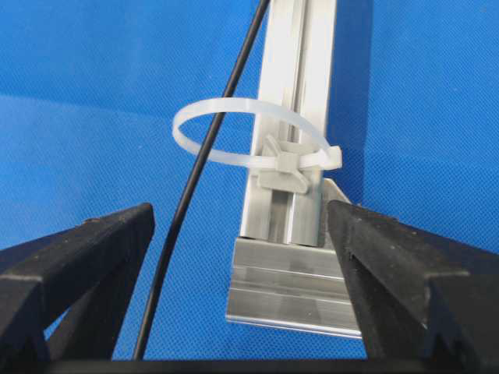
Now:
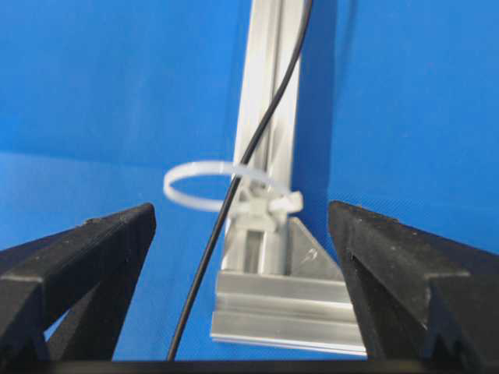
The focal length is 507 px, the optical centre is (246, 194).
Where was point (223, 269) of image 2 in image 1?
[242, 236]
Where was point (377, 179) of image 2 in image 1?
[424, 138]
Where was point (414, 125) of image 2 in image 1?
[469, 76]
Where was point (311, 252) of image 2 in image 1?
hidden
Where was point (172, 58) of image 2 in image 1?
out of view
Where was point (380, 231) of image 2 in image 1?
on the gripper
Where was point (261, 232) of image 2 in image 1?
[289, 193]
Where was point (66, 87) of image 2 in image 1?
[57, 17]
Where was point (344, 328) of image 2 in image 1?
hidden
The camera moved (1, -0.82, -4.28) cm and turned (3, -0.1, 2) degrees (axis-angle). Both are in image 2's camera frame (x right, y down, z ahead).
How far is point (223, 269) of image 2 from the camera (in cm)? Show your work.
In image 1: (242, 236)
Lens distortion: small
Corrected for the turn = (242, 236) rotated by (-3, 0.1, -2) degrees = (245, 263)
Parallax in x = 245 - 223 = 22 px
Pixels from centre = 245 - 246 = -1 px
Depth = (focal length * move right - pixels from centre * move ahead) / parallax = (507 * 1 - (-1) * (-4.28)) / 22 = (507 - 4.28) / 22 = 502.72 / 22 = 22.9 cm
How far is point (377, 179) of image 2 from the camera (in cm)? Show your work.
In image 1: (424, 138)
Lens distortion: small
Corrected for the turn = (424, 138) rotated by (-3, 0.1, -2) degrees = (423, 159)
Parallax in x = 423 - 377 = 46 px
Pixels from centre = 423 - 246 = 177 px
Depth = (focal length * move right - pixels from centre * move ahead) / parallax = (507 * 1 - 177 * (-4.28)) / 46 = (507 - (-757.56)) / 46 = 1264.56 / 46 = 27.5 cm
